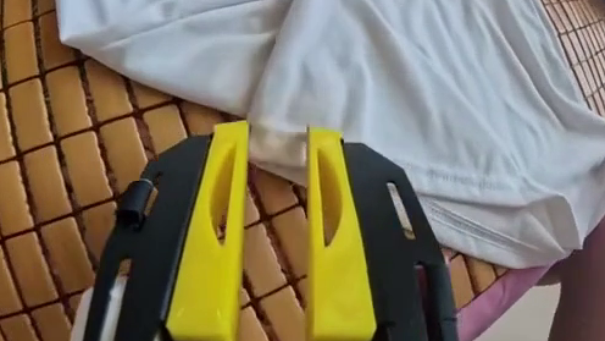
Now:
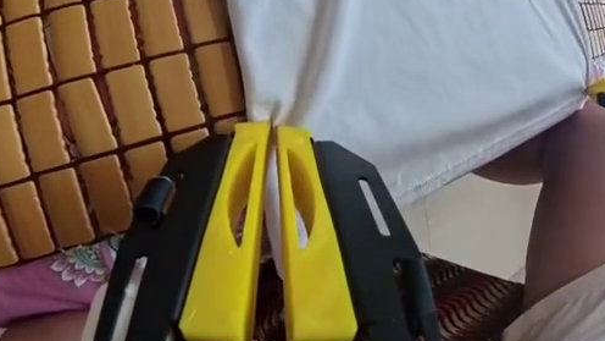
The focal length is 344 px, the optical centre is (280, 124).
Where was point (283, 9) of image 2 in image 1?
hidden
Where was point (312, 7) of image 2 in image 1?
hidden
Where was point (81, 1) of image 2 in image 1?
out of view
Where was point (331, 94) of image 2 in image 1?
out of view
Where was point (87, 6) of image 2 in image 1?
out of view
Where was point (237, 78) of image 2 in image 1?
out of view
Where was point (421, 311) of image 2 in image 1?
on the gripper
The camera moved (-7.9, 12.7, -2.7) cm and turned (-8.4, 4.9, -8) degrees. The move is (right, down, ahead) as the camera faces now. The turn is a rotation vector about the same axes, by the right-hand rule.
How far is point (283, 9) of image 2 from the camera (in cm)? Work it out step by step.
Same point in image 1: hidden, so can't triangulate
Estimated depth: about 19.0 cm
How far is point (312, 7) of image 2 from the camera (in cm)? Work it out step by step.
Same point in image 1: hidden, so can't triangulate
Estimated depth: about 19.7 cm
